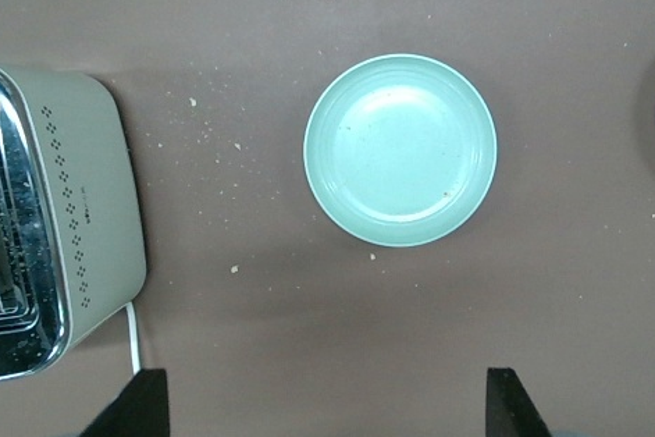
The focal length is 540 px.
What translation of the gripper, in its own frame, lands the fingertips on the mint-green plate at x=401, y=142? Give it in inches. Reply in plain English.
The fingertips will meet the mint-green plate at x=401, y=142 after a gripper-frame move of 2.0in right, 2.4in up and 16.3in forward.
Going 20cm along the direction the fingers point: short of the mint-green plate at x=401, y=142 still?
yes
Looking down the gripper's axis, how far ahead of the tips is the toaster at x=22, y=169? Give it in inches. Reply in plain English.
The along-axis distance from the fingertips to the toaster at x=22, y=169 works out to 9.3in.
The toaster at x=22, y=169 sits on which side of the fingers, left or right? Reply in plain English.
Measured against the claw, the toaster at x=22, y=169 lies left.
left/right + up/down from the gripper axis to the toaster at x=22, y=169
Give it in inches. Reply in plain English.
The alignment correction needed for the toaster at x=22, y=169 in the gripper's own frame is 9.5in left and 1.8in up.
